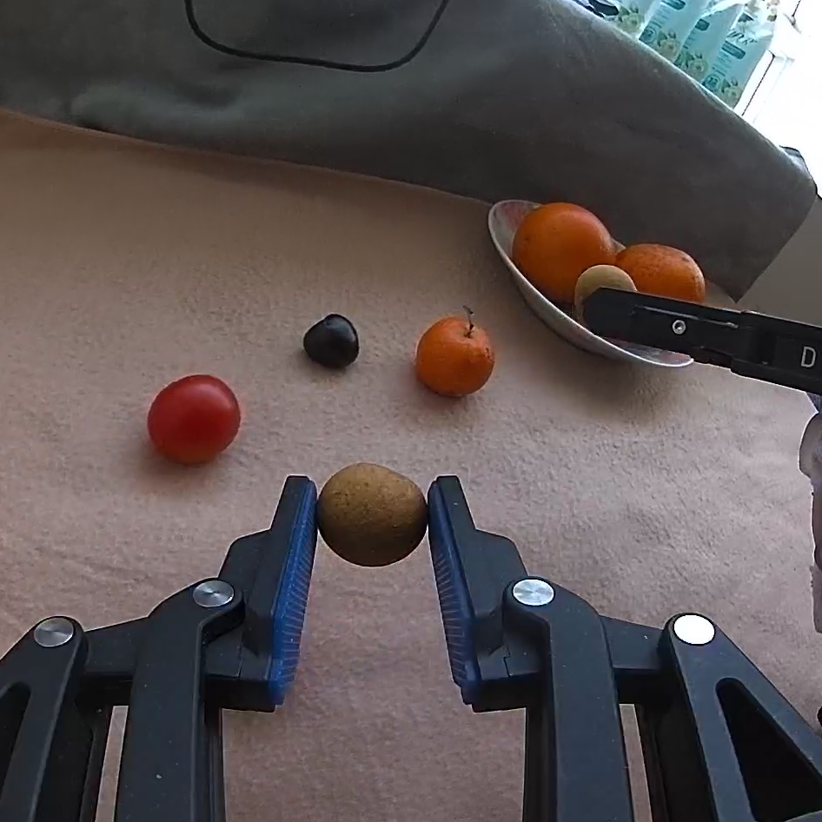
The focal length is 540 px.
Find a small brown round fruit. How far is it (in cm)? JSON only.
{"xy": [371, 512], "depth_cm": 10.7}
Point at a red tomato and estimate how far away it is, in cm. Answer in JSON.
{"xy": [192, 418], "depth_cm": 16.9}
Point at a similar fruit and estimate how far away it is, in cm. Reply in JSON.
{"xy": [453, 362], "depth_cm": 23.7}
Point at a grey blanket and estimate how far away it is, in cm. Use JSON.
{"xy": [525, 96], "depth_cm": 32.7}
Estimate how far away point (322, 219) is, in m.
0.325
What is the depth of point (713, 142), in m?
0.385
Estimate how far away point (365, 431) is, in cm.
21.8
